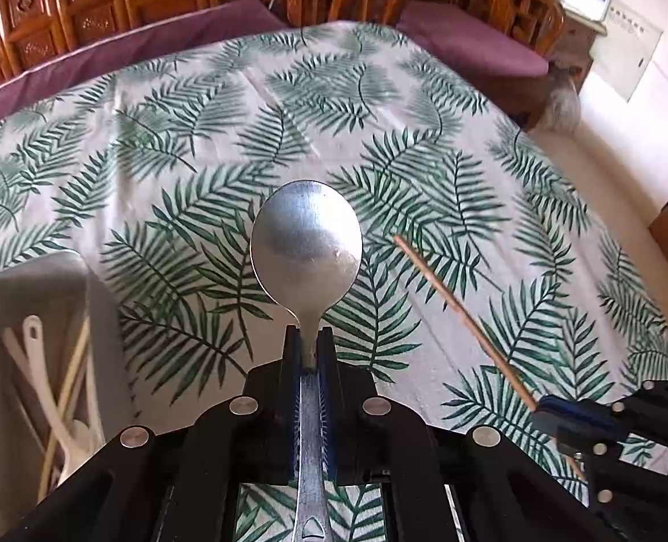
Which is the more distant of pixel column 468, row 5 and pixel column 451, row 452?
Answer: pixel column 468, row 5
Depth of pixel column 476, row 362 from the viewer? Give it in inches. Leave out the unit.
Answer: 9.4
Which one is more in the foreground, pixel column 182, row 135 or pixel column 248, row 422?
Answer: pixel column 248, row 422
